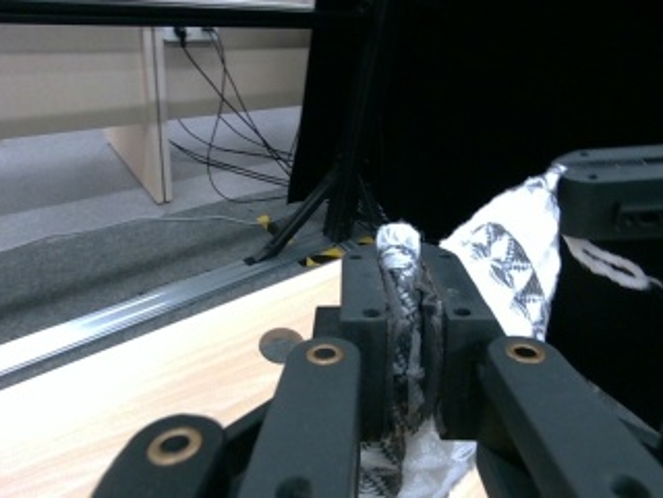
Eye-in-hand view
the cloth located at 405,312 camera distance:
0.090 metres
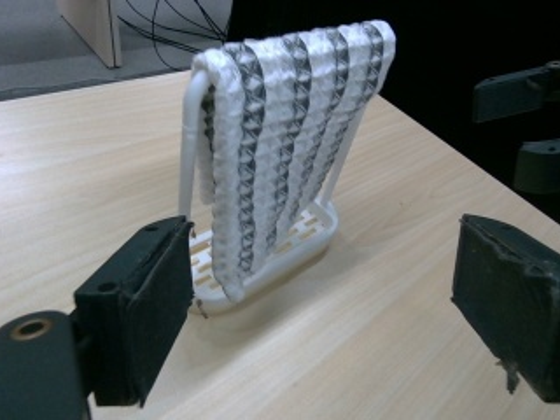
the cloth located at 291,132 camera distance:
0.209 metres
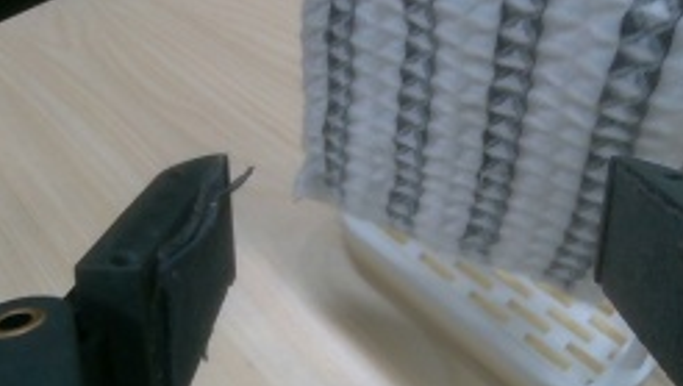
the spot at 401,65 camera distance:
0.207 metres
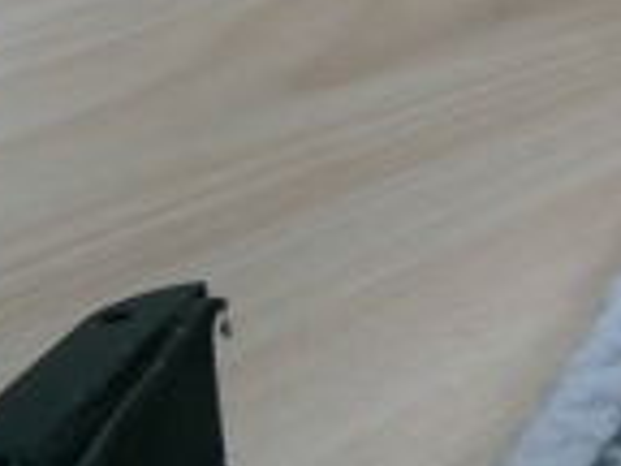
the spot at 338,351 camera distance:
0.170 metres
